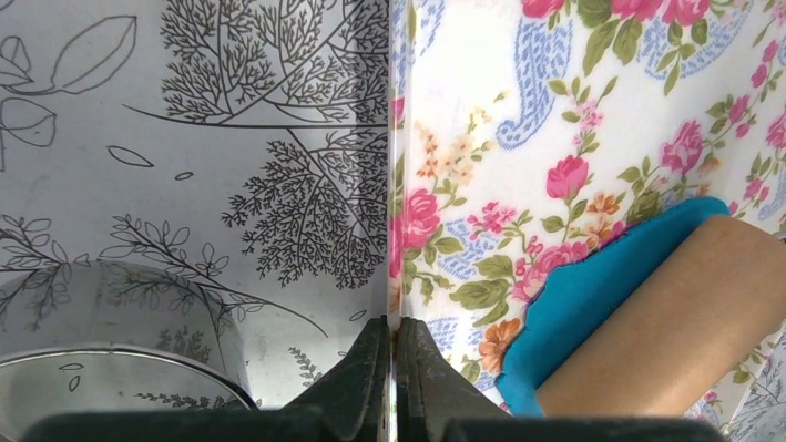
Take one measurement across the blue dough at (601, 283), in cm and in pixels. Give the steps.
Physical span ≈ 9.5 cm
Opposite edges: (501, 393), (670, 208)
Span in the image = √((670 − 501)² + (393 − 208)²) = 251 px
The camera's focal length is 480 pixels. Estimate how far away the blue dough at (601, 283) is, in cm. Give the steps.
Distance = focal length × physical span / span in the image = 480 × 9.5 / 251 = 18.2 cm
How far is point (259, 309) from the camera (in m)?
0.135
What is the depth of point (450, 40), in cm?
11.6
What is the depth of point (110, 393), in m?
0.129
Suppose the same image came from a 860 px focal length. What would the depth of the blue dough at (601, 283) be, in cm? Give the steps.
Distance = focal length × physical span / span in the image = 860 × 9.5 / 251 = 32.5 cm
